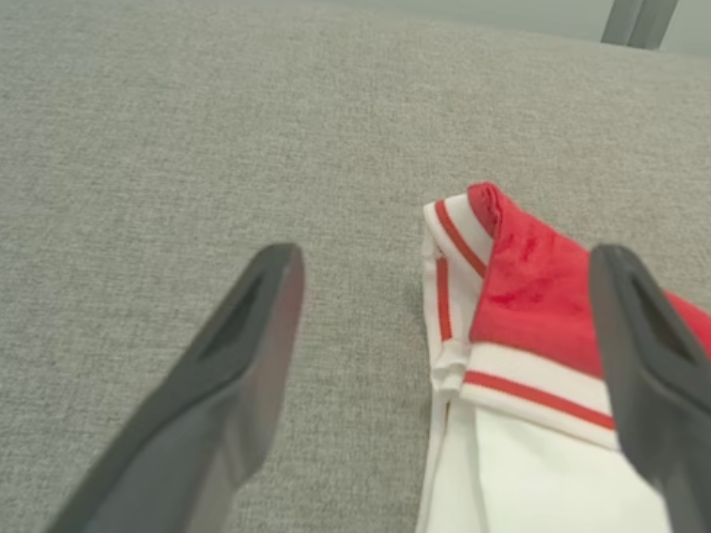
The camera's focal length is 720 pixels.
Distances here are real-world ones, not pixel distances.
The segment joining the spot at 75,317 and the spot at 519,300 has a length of 132 mm.
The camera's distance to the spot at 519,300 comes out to 220 mm.
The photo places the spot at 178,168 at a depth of 268 mm.
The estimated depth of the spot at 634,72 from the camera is 382 mm.
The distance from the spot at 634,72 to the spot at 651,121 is 62 mm.
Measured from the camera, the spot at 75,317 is 215 mm away.
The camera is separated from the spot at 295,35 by 363 mm.
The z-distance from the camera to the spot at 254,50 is 343 mm.
